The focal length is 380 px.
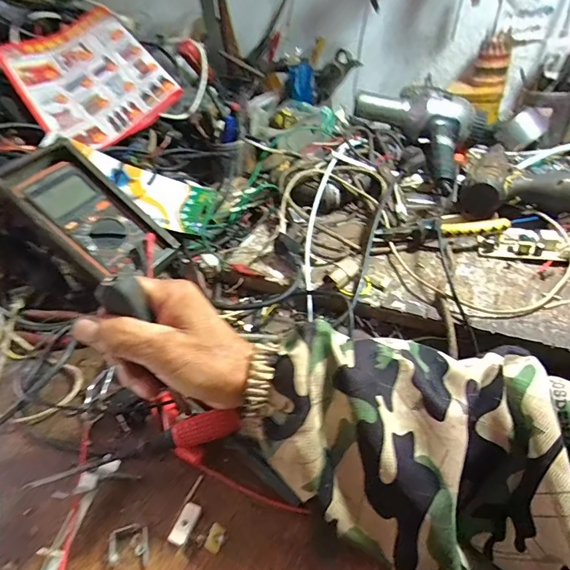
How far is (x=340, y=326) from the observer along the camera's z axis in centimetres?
42.7

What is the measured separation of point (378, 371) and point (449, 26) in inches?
29.97

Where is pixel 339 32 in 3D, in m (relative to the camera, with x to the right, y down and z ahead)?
(0.110, -0.506, 0.754)

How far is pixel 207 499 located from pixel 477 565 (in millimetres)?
209

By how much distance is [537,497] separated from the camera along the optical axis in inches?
9.44

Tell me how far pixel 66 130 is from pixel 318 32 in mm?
544

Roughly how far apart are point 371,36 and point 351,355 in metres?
0.76

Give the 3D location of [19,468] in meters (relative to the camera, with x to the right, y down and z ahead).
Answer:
(-0.227, 0.157, 0.322)

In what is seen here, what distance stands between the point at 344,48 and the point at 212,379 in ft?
2.54

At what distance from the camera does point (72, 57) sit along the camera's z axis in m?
0.64

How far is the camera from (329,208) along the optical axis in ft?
1.88

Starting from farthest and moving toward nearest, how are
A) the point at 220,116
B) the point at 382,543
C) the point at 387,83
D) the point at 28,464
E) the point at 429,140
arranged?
the point at 387,83, the point at 220,116, the point at 429,140, the point at 28,464, the point at 382,543

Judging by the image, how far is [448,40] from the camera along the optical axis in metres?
0.75

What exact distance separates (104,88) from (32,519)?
609 millimetres

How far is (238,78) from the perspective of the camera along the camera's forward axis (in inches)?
30.05

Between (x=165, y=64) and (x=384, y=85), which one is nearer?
(x=165, y=64)

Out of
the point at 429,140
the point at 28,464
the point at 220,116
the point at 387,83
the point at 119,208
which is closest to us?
the point at 28,464

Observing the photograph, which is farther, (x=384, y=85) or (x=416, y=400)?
(x=384, y=85)

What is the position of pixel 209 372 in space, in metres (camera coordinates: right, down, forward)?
(-0.050, 0.058, 0.247)

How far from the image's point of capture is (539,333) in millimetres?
360

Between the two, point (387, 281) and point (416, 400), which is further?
point (387, 281)

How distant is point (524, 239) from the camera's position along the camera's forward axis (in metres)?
0.46

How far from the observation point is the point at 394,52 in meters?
0.77
